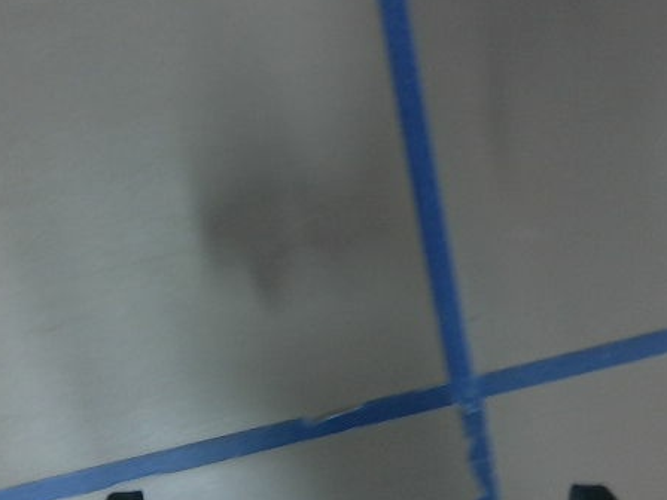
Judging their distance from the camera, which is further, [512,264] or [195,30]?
[512,264]

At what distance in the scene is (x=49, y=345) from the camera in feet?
0.833

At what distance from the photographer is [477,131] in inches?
9.98

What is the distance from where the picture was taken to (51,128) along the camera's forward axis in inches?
9.43

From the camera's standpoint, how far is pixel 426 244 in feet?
0.852

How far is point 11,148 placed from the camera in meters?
0.240

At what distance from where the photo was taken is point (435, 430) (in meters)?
0.274

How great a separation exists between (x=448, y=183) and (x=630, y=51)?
0.260ft

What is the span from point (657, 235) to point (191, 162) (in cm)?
17.6

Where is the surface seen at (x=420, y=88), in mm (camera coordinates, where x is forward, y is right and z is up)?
(249, 31, 58)

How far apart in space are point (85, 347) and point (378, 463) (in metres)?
0.123

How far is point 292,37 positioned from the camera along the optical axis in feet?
0.792

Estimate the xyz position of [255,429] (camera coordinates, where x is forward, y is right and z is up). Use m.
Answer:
(0.267, -0.030, -0.070)

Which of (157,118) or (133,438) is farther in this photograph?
(133,438)

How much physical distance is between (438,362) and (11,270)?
0.164 meters

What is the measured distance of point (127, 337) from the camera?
25.6 centimetres

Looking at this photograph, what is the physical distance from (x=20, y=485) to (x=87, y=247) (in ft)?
0.327

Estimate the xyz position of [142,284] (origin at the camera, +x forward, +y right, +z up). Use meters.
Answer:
(0.253, -0.071, -0.013)

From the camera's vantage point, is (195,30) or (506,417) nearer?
(195,30)

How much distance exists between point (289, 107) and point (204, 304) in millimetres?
79

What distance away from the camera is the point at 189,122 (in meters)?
0.244
